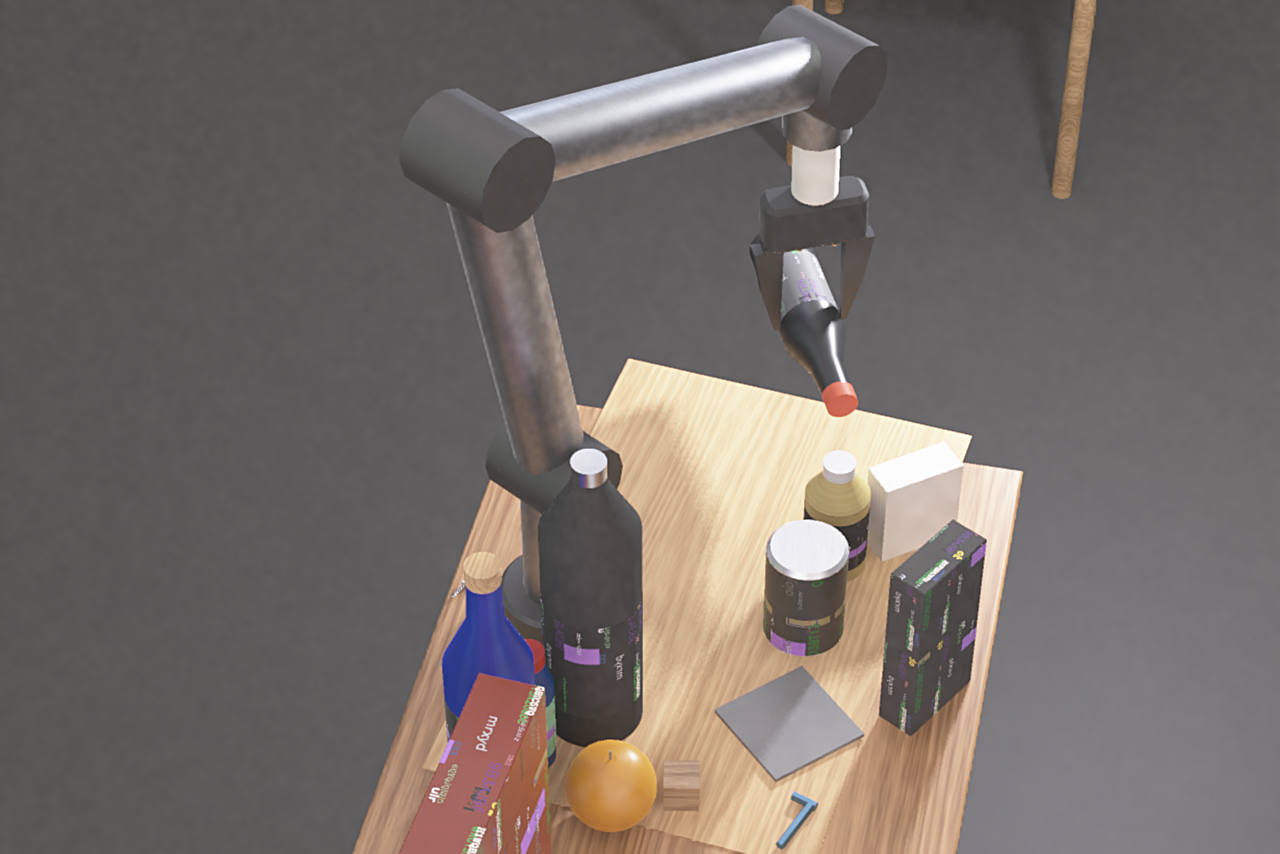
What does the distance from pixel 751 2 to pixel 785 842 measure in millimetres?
2191

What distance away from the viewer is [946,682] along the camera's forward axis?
2.54 metres

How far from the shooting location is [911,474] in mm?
2646

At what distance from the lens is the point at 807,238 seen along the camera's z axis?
2646 mm

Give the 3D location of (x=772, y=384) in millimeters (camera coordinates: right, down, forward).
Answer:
(174, -56, 3769)

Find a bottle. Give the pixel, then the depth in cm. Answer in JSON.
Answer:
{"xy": [592, 605], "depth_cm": 240.3}

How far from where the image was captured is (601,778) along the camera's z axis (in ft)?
7.93

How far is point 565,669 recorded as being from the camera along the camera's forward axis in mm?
2468

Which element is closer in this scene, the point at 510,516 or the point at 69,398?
the point at 510,516

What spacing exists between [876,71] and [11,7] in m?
2.23

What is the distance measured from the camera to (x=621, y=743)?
2.45 metres

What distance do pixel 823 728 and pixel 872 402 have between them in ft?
4.10

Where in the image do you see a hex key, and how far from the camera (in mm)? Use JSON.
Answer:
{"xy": [799, 818], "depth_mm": 2463}

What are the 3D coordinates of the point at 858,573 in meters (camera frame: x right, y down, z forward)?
(0.204, 0.137, 2.678)

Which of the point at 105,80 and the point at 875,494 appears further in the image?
the point at 105,80

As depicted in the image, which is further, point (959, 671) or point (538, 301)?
point (959, 671)

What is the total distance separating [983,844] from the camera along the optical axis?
10.560ft

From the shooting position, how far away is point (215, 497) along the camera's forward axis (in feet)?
11.88

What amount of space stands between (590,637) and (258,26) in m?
2.14
